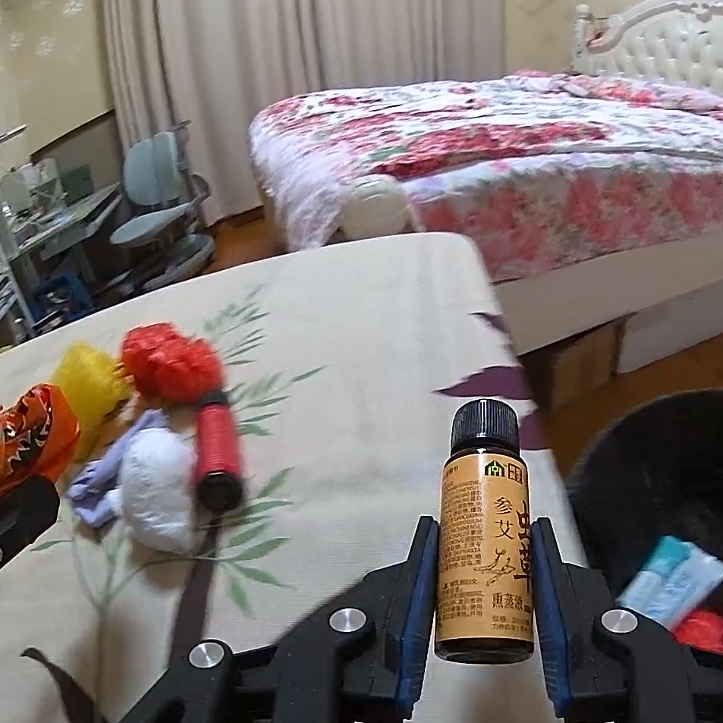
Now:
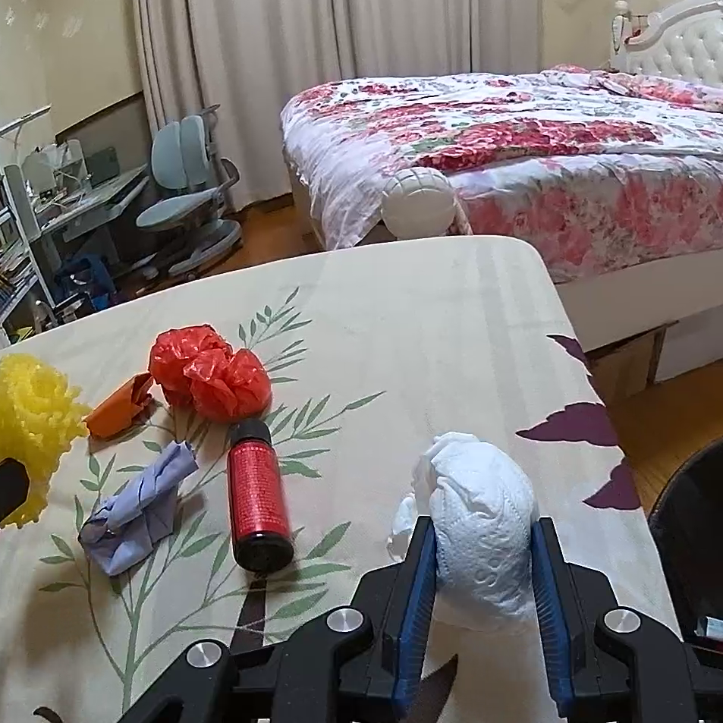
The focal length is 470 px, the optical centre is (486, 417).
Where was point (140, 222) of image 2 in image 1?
[115, 239]
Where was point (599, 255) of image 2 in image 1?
[551, 250]
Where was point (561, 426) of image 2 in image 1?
[477, 385]
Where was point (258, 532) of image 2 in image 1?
[214, 471]
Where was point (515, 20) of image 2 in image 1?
[478, 27]
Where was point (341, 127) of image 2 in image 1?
[306, 140]
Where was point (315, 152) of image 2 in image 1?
[281, 165]
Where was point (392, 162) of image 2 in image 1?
[350, 171]
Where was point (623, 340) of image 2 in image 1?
[581, 333]
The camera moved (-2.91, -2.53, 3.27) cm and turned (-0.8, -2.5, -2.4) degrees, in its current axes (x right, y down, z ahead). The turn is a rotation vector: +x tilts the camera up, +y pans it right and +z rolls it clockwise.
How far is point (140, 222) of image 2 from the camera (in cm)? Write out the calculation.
Same point in image 1: (115, 239)
Lens distortion: too large to triangulate
Estimated depth ≈ 171.0 cm
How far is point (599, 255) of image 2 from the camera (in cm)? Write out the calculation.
Same point in image 1: (551, 250)
Lens distortion: too large to triangulate
Estimated depth ≈ 76.1 cm
